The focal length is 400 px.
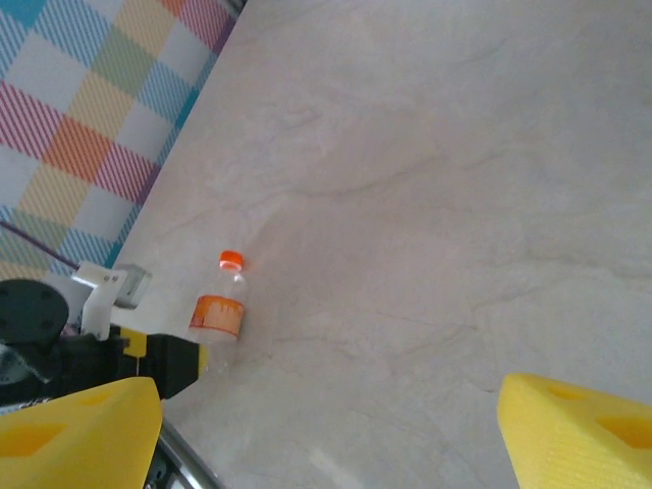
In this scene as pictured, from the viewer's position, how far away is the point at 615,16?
0.379 metres

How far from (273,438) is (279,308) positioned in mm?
145

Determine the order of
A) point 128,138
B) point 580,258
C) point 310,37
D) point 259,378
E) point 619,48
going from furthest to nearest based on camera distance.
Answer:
point 128,138 > point 310,37 > point 259,378 > point 619,48 > point 580,258

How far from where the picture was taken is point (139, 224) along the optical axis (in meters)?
0.729

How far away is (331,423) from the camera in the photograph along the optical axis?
0.406 metres

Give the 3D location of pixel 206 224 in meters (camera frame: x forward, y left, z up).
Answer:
(0.620, 0.178, 0.033)

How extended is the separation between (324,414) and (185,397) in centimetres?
21.8

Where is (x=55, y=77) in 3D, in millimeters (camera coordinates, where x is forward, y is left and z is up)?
(633, 424, 268)

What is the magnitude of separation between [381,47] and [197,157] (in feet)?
1.165

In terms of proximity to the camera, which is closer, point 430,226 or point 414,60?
point 430,226

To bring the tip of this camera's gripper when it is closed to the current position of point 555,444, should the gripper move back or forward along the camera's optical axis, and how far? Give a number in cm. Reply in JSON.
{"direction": "back", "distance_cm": 2.1}

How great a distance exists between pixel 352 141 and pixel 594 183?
0.270 meters

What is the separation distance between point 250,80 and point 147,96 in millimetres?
217

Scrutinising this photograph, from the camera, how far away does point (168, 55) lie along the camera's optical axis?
0.756 meters

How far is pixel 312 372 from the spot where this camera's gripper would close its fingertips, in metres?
0.359

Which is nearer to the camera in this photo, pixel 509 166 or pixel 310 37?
pixel 509 166

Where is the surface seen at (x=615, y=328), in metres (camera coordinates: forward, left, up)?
(0.304, -0.226, -0.063)

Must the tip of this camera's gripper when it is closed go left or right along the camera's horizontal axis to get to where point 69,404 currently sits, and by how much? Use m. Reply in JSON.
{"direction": "left", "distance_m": 0.050}

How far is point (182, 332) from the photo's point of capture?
22.49 inches

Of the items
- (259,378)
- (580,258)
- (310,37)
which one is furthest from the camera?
(310,37)

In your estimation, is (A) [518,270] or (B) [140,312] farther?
(B) [140,312]

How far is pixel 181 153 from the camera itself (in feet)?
2.381

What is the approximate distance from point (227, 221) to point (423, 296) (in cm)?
32.3

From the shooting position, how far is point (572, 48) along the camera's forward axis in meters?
0.393

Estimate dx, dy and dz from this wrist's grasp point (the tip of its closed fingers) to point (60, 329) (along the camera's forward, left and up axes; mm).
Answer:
(206, 198, -28)

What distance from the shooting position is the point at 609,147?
346 mm

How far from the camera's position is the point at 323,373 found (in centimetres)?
42.9
